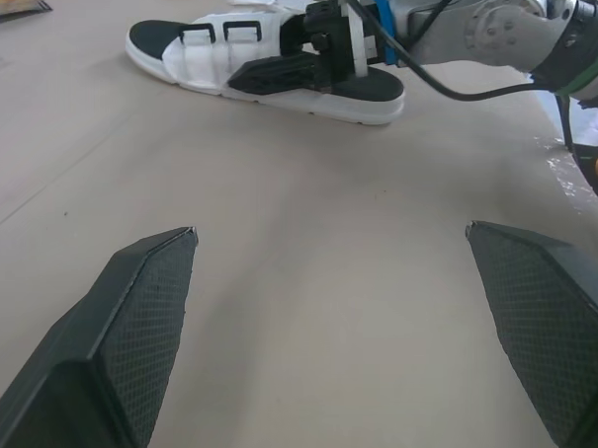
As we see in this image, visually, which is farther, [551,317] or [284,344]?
[284,344]

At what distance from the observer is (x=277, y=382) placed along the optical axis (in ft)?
0.563

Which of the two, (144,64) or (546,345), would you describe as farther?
(144,64)

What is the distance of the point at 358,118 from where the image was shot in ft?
1.129

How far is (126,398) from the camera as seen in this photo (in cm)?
6.2

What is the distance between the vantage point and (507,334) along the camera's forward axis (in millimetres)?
83

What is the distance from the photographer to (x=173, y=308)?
84mm

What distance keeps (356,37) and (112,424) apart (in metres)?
0.283

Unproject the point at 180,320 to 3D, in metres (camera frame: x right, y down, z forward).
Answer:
(-0.027, 0.022, 0.089)

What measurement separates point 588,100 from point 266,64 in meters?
0.245

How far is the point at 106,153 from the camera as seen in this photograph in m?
0.268

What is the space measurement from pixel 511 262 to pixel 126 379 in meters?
0.077

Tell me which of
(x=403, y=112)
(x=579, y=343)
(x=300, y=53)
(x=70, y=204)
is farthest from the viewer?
(x=403, y=112)

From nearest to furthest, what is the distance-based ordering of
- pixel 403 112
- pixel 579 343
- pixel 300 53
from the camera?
1. pixel 579 343
2. pixel 300 53
3. pixel 403 112

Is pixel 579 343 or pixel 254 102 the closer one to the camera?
pixel 579 343

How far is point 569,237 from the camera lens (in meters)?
0.286

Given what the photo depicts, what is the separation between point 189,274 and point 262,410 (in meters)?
0.091

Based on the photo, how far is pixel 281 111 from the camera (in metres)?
0.363

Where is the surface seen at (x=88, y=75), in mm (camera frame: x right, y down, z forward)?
(-191, -135, 349)

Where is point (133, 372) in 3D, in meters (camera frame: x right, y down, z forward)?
(-0.028, 0.025, 0.065)

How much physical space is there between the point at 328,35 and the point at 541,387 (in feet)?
0.896

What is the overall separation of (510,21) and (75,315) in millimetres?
299

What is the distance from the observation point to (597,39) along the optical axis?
0.252 m
